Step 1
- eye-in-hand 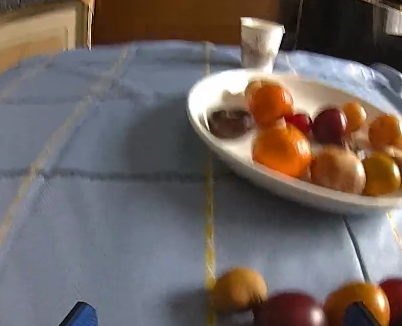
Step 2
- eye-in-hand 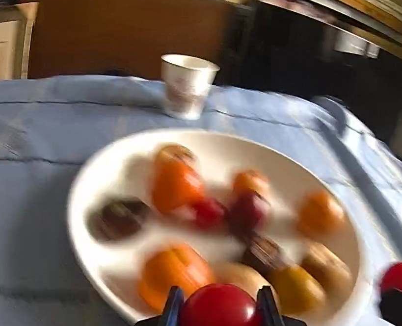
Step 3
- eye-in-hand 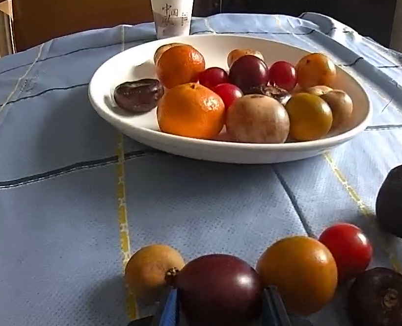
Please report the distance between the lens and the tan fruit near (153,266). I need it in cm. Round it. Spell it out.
thirteen centimetres
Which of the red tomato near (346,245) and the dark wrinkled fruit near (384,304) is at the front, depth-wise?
the dark wrinkled fruit
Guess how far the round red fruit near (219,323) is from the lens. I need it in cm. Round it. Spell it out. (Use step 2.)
ten centimetres
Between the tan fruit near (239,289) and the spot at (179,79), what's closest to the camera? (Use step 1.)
the tan fruit near (239,289)
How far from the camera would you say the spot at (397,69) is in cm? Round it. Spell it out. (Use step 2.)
one hundred twenty-eight centimetres
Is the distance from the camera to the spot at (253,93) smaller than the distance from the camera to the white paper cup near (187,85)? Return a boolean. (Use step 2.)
false
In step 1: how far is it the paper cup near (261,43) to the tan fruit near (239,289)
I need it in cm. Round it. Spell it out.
forty-two centimetres
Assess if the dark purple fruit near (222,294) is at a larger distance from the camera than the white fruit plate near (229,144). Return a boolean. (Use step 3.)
false
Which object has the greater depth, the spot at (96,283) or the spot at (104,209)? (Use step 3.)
the spot at (104,209)
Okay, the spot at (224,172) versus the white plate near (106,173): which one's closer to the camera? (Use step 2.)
the white plate near (106,173)
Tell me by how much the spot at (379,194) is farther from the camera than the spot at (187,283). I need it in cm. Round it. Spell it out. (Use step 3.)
six centimetres
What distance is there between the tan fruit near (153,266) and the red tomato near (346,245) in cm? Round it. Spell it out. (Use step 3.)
ten centimetres
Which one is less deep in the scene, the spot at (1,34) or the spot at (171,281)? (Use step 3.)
the spot at (171,281)
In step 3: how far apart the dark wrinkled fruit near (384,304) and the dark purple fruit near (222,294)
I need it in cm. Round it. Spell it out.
eight centimetres
